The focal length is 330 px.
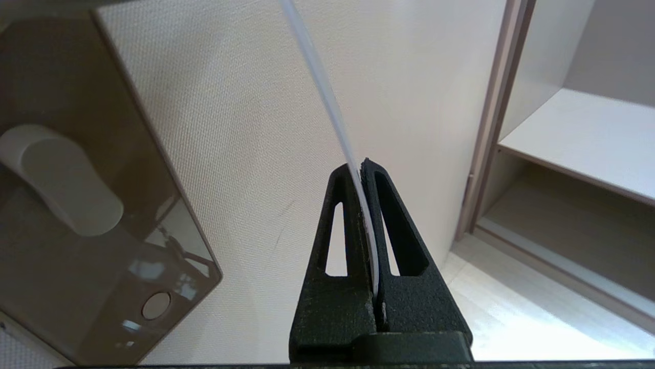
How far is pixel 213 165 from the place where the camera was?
0.607ft

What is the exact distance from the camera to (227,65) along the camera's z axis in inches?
6.81

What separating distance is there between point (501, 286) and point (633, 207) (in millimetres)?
588

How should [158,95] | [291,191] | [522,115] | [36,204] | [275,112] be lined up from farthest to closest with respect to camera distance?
[522,115] > [291,191] > [275,112] > [158,95] > [36,204]

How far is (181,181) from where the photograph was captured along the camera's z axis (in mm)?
169

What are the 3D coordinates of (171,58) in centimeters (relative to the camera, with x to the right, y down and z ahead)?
(-6.9, -5.9, 14.7)

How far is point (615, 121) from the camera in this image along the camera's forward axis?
1.003 meters

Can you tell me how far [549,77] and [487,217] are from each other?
0.484 meters

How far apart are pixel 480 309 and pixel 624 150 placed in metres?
0.594

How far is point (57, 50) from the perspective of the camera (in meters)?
0.107

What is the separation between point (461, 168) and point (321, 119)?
0.699 metres

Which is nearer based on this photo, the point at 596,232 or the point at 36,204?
the point at 36,204

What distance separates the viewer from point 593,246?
1.077m

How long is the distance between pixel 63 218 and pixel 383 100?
0.970 feet

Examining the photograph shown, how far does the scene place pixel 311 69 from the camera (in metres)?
0.220

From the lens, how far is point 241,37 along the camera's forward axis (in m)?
0.175

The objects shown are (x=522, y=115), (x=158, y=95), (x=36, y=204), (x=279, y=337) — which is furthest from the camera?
(x=522, y=115)

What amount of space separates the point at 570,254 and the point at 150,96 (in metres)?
1.278

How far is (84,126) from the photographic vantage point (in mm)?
119

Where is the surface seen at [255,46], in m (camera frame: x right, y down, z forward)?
(-0.040, -0.080, 0.184)

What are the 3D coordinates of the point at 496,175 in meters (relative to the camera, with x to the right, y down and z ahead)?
(0.544, -0.050, 1.075)

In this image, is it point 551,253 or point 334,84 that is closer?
point 334,84

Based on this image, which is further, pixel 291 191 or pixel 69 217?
pixel 291 191
